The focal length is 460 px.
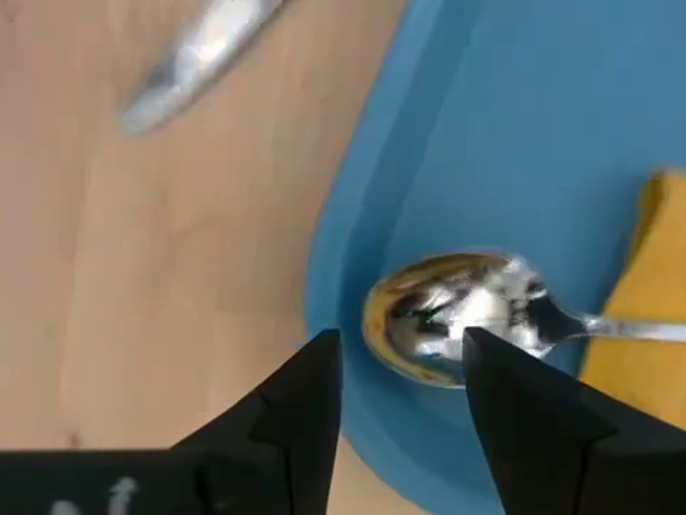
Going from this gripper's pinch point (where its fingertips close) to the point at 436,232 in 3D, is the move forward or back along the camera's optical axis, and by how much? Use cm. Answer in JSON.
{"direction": "forward", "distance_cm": 4.3}

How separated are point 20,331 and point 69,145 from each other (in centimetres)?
6.1

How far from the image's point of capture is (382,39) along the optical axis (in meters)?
0.152

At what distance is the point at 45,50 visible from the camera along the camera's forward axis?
148 millimetres

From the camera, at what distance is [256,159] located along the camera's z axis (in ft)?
0.493

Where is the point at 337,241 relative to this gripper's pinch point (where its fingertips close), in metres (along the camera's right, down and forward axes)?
(-0.014, -0.025, 0.021)

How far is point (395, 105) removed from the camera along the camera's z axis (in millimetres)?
133

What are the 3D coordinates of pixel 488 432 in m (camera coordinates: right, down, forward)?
(0.028, 0.034, 0.089)

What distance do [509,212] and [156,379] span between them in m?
0.127

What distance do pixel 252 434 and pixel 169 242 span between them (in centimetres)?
10.2

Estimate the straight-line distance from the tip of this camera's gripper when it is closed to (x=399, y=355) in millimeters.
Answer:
21

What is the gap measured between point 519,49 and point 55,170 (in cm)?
15.6

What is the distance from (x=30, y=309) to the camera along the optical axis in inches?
5.80

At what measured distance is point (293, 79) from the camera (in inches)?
5.93

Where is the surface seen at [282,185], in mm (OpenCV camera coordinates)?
(-20, -23, 150)

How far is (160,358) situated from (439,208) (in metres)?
0.102

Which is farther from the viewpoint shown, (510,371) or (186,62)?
(186,62)

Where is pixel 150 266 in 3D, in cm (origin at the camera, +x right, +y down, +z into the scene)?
(-6.1, 0.3, 14.9)

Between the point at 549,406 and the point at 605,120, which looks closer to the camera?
the point at 549,406

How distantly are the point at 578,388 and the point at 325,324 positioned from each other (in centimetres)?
7.3

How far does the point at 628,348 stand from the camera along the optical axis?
14.6cm

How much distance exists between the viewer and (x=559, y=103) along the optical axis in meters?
0.153

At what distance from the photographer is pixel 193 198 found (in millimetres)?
149

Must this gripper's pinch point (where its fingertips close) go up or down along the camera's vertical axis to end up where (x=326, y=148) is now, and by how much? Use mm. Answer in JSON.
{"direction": "up", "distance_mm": 56}
